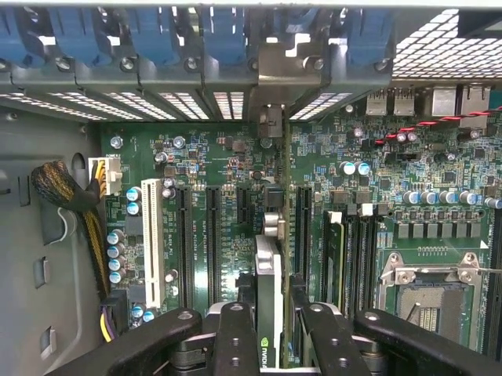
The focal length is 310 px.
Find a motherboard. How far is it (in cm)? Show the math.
Pixel: (391, 219)
Opposite edges: (106, 219), (493, 233)
Span in pixels = √((493 - 106)² + (233 - 219)²) = 387 px
True span ≈ 27.6 cm
Depth = focal length × true span / span in pixels = 310 × 27.6 / 387 = 22.1 cm
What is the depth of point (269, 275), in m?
0.143
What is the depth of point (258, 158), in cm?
21.1
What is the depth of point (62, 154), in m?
0.174
